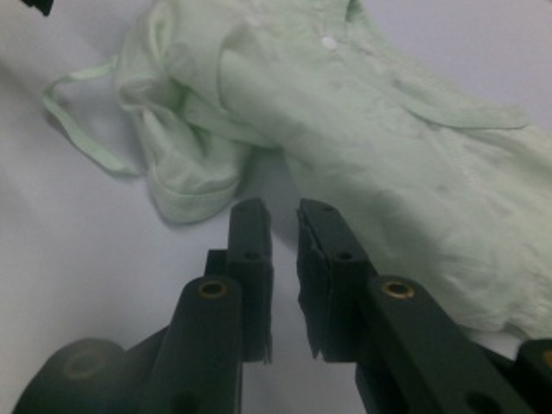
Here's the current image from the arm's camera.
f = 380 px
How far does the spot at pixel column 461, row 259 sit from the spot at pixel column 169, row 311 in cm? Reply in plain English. Somewhere around 8.7cm.
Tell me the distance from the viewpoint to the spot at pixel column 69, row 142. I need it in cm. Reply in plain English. Depth: 14.9cm.
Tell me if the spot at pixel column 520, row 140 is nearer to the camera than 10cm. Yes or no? No.
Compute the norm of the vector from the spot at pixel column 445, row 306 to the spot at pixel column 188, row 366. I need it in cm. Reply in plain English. 7.7cm or so.
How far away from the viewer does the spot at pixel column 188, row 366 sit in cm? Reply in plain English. Depth: 5.1cm.
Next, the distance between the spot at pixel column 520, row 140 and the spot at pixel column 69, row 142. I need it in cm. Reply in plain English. Approximately 20.3cm.
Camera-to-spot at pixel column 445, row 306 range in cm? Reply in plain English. Somewhere near 10.2cm.
